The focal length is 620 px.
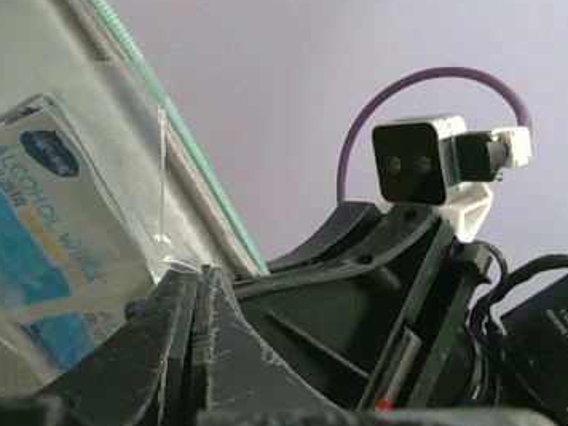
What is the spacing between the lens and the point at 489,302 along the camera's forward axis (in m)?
0.303

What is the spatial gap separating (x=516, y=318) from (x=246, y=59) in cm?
48.8

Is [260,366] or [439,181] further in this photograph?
[439,181]

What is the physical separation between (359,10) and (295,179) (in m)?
0.207

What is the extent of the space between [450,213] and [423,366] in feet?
0.243

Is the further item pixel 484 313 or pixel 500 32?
pixel 500 32

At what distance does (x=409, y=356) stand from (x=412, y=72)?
0.525m

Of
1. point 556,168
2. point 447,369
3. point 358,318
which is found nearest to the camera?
point 358,318

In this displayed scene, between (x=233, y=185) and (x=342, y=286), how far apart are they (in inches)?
19.69

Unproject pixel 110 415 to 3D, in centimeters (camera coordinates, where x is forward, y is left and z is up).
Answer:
(6.7, 1.9, -2.2)

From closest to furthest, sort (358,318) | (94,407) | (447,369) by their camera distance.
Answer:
1. (94,407)
2. (358,318)
3. (447,369)

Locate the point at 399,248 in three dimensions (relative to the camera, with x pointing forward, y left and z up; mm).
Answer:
(254, -46, -14)

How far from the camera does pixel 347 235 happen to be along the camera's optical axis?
0.910 ft

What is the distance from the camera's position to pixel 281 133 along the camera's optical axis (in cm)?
72.8

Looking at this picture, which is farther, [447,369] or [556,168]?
[556,168]

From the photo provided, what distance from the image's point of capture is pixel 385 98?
0.720 meters

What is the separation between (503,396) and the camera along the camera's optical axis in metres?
0.303

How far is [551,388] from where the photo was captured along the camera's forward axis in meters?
0.296

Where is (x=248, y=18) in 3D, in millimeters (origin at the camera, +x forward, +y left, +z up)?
(700, 42, 223)

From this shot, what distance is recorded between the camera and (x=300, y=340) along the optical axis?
0.781 feet

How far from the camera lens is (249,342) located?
9.6cm

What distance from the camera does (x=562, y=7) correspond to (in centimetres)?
71.7

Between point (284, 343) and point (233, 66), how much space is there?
0.524 meters
